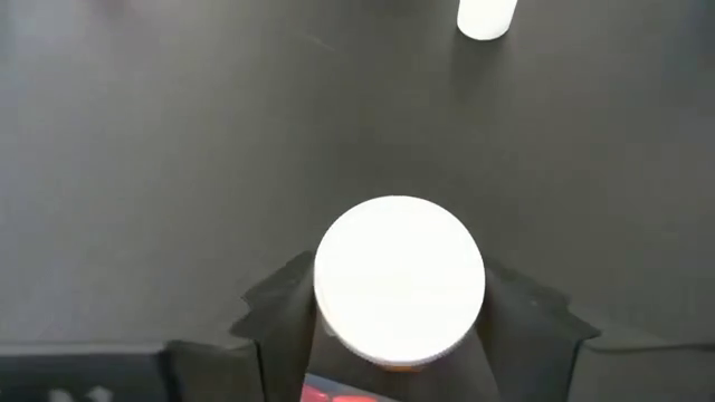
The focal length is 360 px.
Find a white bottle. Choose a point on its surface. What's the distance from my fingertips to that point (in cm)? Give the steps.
Where the fingertips would meet: pixel (394, 267), depth ~ 11.0 cm
White bottle: pixel (493, 20), depth ~ 21.5 cm
Forward = object depth - fingertip depth = 21.5 - 11.0 = 10.5 cm
Right of the fingertips ~ 6.9 cm
Down from the fingertips ~ -12.9 cm
Distance = sqrt(forward**2 + right**2 + down**2) = sqrt(10.5**2 + 6.9**2 + (-12.9)**2) = 18.0 cm
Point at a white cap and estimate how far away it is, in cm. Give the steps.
Pixel: (398, 284)
Opposite edges: (399, 197), (399, 365)
Apparent size = 365 - 197 = 168 px
True size ~ 4.6 cm
Depth = focal length * true size / apparent size = 360 * 4.6 / 168 = 9.9 cm
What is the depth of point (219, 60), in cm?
23.8
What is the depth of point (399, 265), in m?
0.096
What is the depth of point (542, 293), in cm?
7.6
